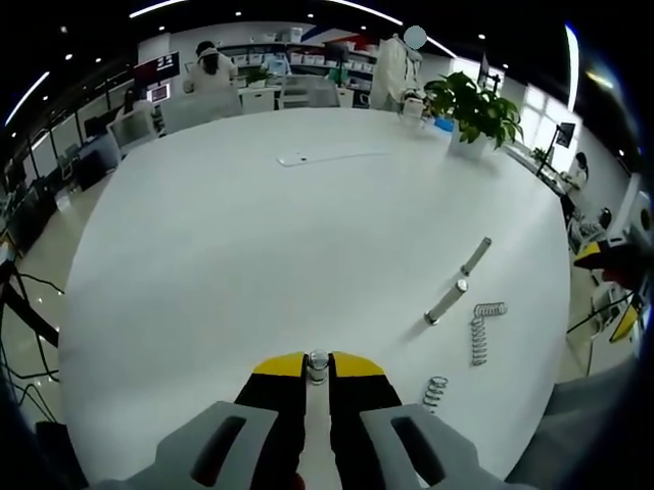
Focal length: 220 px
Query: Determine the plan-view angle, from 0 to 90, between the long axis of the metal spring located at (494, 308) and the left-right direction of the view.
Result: 3 degrees
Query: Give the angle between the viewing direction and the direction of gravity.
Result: 45 degrees
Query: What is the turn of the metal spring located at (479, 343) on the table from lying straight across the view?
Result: 77 degrees
